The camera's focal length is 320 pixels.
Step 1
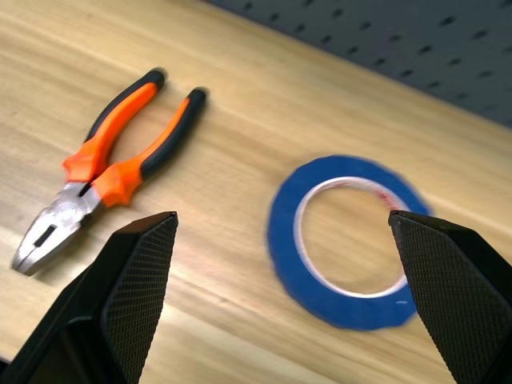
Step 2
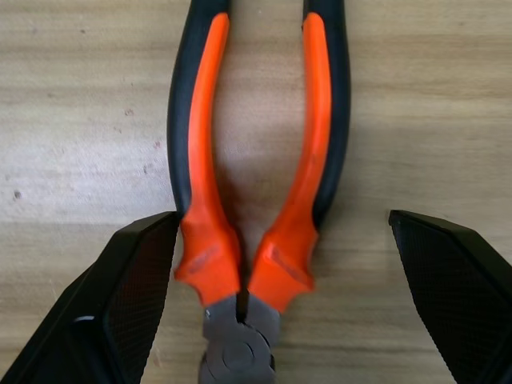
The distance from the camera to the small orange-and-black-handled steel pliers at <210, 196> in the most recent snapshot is 0.091m.
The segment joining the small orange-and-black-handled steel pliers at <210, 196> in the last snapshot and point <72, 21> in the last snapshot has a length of 0.078m.
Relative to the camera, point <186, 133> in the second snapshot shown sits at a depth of 0.090m.
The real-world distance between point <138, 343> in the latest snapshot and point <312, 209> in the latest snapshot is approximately 0.056m.
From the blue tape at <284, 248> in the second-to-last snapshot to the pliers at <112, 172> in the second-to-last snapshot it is 0.112m.
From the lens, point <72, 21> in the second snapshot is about 0.105m away.
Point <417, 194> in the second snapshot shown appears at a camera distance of 0.106m.
